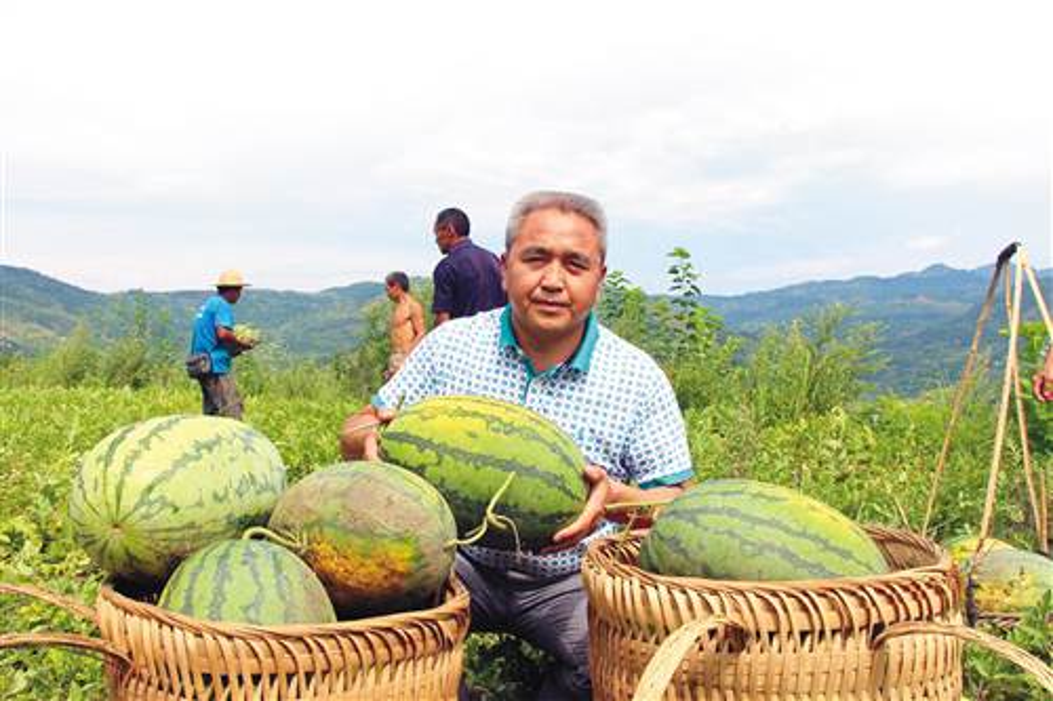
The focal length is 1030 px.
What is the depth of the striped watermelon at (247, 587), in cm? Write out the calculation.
Endpoints: (158, 600), (331, 600)
True span ≈ 31.3 cm
Span in pixels = 331 - 158 = 173 px
Distance = focal length * true span / span in pixels = 1030 * 31.3 / 173 = 186.4 cm
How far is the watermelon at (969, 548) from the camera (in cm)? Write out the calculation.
Endpoints: (955, 562), (1008, 543)
True span ≈ 21.4 cm
Span in pixels = sqrt((1008 - 955)^2 + (562 - 543)^2) = 56 px
Distance = focal length * true span / span in pixels = 1030 * 21.4 / 56 = 393.6 cm
